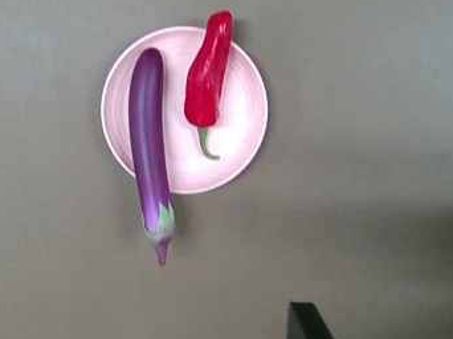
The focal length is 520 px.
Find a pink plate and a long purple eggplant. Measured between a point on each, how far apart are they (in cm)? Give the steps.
Pink plate: at (235, 138), depth ≈ 62.7 cm
Long purple eggplant: at (146, 80), depth ≈ 58.5 cm
Gap in the image plane ≈ 12.5 cm
Depth gap = 62.7 - 58.5 = 4.2 cm
Total distance = sqrt(gap in the image plane^2 + depth gap^2) = sqrt(12.5^2 + 4.2^2) = 13.2 cm
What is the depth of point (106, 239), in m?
0.66
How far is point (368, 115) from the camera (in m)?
0.62
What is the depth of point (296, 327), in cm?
14.2
